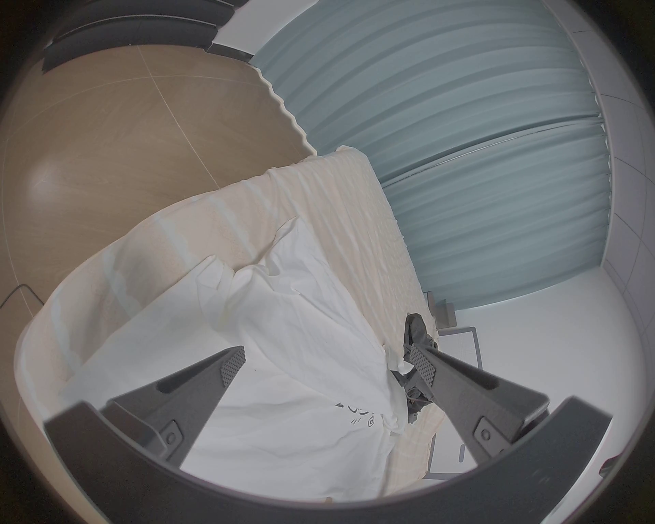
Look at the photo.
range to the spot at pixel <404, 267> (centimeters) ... 101.4
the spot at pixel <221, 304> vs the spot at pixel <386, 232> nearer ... spot at pixel <221, 304>
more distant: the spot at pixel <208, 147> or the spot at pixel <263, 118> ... spot at pixel <263, 118>
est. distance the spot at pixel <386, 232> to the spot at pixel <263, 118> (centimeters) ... 112.5
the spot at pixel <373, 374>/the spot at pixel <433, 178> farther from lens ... spot at pixel <433, 178>
